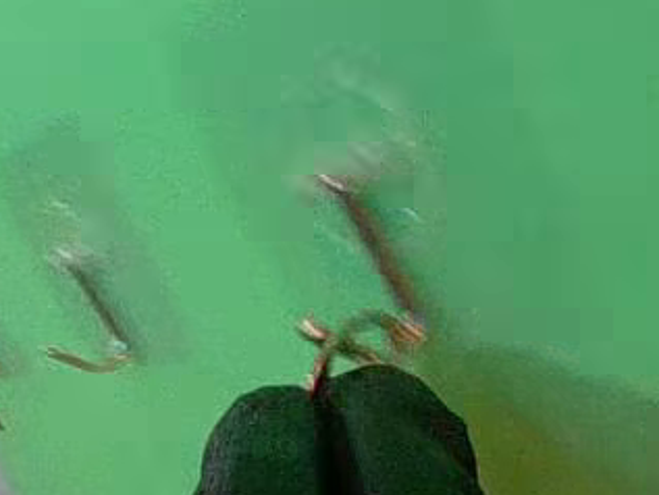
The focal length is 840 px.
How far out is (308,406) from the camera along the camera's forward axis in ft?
0.30

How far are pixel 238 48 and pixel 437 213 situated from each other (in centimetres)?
3.4

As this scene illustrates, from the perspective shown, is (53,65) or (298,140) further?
(53,65)

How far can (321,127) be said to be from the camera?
0.11 meters

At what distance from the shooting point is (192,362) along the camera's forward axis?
0.16 meters

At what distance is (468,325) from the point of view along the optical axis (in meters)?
0.10

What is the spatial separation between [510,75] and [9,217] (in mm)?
142

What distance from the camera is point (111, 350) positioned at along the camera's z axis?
0.18 m

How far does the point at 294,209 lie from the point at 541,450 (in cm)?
4.4

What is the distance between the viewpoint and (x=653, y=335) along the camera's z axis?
8.7cm

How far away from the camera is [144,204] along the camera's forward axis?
14.6cm

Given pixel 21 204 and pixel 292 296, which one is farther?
pixel 21 204

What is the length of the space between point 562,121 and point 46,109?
4.11 inches

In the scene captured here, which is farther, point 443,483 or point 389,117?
point 389,117

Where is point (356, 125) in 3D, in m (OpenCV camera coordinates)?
(0.003, -0.014, 0.101)

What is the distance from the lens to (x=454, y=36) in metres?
0.09

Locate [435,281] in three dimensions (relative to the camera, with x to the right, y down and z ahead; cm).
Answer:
(1.3, 0.4, 10.3)

